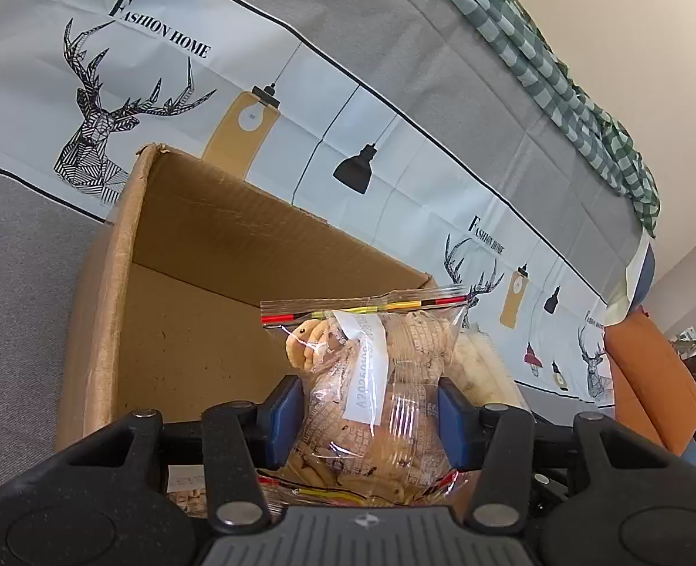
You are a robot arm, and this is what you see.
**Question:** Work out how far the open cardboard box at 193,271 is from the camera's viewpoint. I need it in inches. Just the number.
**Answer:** 12.8

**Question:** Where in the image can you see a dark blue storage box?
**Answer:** Dark blue storage box not visible.

